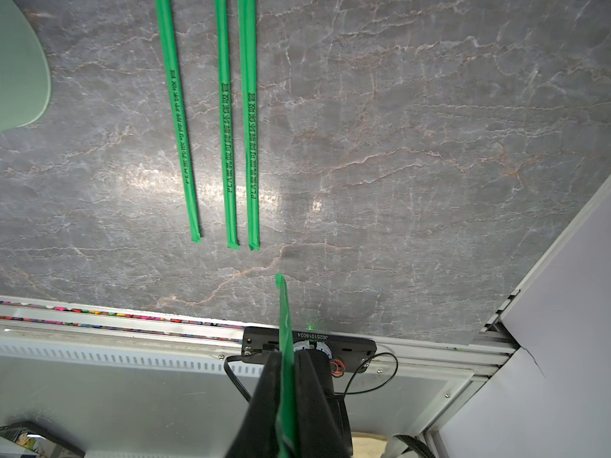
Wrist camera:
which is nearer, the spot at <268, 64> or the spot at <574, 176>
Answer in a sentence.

In this photo, of the spot at <268, 64> and the spot at <574, 176>, the one closer to the camera is the spot at <268, 64>.

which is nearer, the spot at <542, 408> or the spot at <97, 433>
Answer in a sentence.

In this photo, of the spot at <542, 408> and the spot at <97, 433>, the one closer to the camera is the spot at <542, 408>.

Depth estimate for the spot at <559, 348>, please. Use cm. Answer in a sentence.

The scene depth at the spot at <559, 348> is 37.6 centimetres.

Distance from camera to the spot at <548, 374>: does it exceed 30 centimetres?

yep

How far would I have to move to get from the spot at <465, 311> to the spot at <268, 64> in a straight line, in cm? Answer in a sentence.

The direct distance between the spot at <465, 311> and the spot at <268, 64> works out to 37.3 centimetres.

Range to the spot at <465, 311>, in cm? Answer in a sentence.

The scene depth at the spot at <465, 311> is 36.9 centimetres.

